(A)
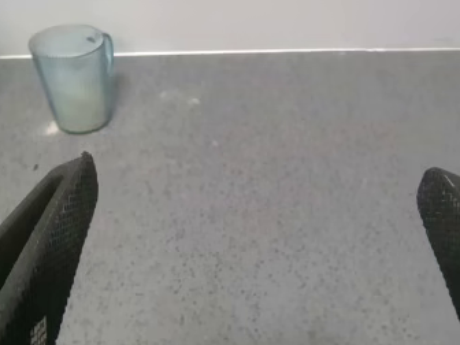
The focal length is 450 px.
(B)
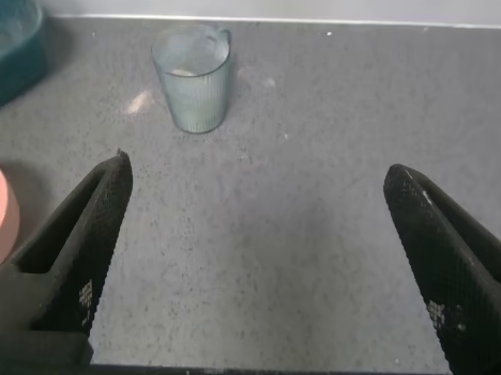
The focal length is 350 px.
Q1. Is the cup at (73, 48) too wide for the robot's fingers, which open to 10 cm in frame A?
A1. No

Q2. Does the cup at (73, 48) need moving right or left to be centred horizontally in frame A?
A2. Right

